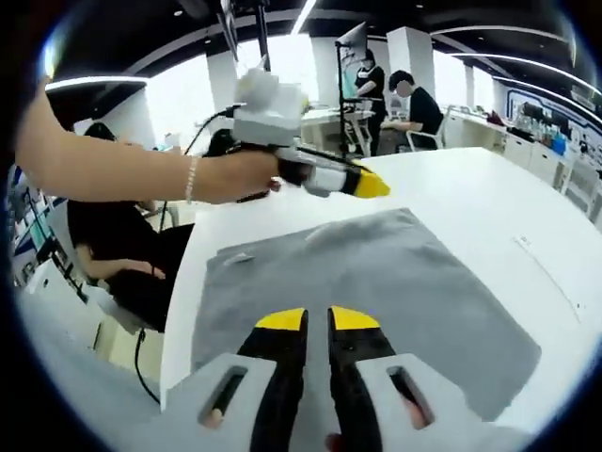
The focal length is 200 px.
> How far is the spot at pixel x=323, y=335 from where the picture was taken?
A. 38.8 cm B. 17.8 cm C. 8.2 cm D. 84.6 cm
B
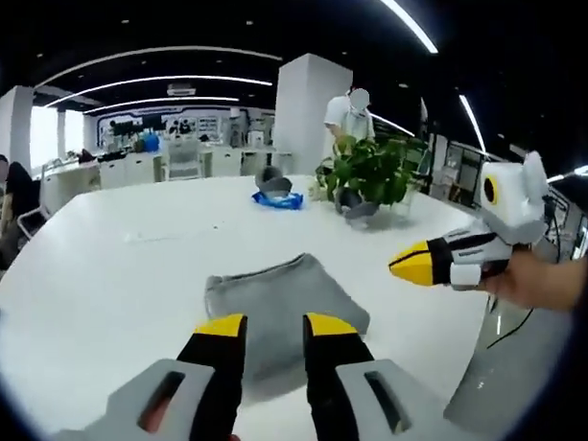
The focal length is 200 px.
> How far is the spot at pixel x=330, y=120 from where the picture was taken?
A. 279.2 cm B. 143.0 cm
B
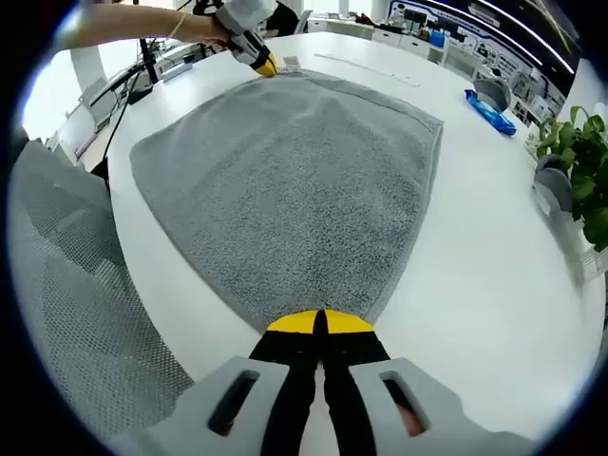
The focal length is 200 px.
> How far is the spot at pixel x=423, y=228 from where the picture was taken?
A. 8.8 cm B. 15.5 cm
B
